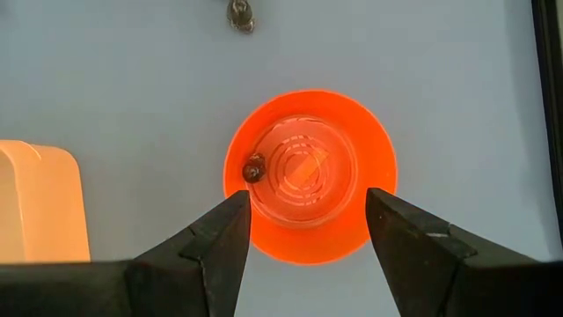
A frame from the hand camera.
Looking down the gripper's axis, how far ahead of the tips is the orange bowl seen at [321, 140]?
[A] 0.125 meters [B] 0.069 meters
[A]
Is the gripper more to the left than the orange bowl seen at [321, 140] is?
[A] Yes [B] No
[A]
